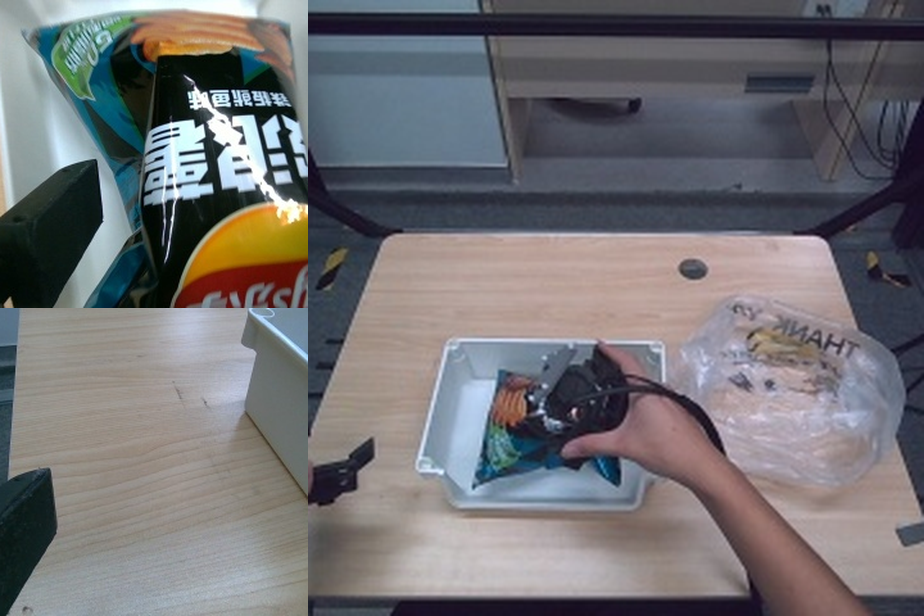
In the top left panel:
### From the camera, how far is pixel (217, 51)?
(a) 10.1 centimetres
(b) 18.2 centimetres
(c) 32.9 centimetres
a

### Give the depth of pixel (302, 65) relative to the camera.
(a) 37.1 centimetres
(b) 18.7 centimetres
b

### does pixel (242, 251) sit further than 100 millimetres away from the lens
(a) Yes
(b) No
b

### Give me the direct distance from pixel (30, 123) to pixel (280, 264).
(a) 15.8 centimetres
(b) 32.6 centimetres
a

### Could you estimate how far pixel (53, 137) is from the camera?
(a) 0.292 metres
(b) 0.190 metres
b

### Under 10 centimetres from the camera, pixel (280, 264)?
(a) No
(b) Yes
b

